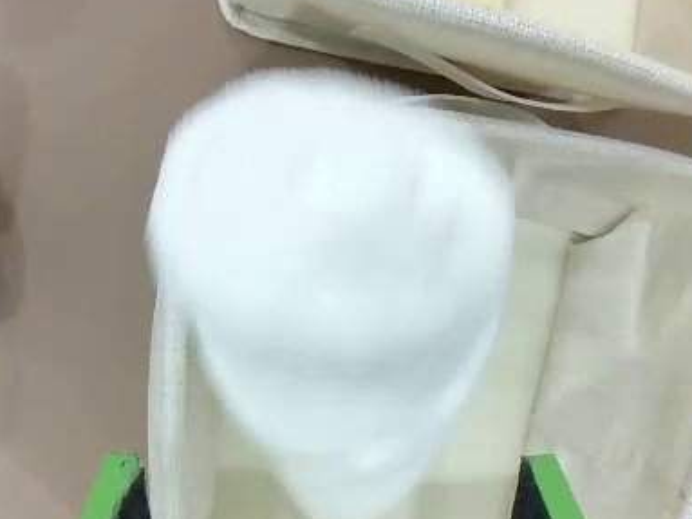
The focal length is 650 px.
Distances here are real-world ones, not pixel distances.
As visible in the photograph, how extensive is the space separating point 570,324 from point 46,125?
10.89 inches

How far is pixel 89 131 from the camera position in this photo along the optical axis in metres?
0.273

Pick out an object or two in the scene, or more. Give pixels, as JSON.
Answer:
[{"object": "white towel", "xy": [333, 281]}]

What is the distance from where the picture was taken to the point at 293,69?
28.6 cm

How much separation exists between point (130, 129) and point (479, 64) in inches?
5.96

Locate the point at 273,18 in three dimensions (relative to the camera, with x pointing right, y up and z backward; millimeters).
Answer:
(-30, 102, -265)

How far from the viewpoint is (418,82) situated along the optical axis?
299mm

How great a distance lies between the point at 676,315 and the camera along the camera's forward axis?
10.88 inches

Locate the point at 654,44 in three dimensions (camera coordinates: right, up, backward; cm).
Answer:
(15.2, 10.9, -28.9)

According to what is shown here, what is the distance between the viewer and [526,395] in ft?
1.155

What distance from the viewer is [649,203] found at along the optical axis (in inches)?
11.37

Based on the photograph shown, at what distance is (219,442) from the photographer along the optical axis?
314mm

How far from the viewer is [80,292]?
0.288 metres

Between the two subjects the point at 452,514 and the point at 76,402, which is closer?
the point at 76,402

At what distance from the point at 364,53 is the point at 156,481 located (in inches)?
7.76

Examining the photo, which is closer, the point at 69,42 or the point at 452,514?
the point at 69,42

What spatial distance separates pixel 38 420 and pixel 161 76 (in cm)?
17.6

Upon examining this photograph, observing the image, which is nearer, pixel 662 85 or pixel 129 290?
pixel 662 85
